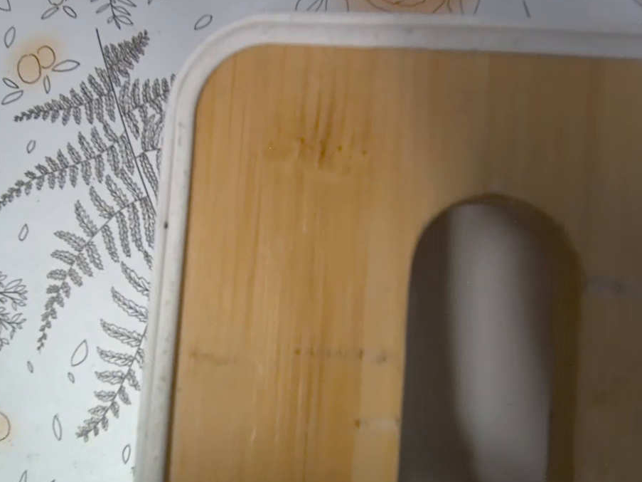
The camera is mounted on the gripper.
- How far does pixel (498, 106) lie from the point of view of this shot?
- 0.093 m
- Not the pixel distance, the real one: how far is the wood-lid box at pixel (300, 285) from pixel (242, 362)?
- 0.015 m
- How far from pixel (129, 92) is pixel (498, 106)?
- 0.110 m
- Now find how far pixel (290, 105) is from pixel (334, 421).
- 0.052 m
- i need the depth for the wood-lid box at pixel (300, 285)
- 0.081 m
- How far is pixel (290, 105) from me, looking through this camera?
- 0.089 m
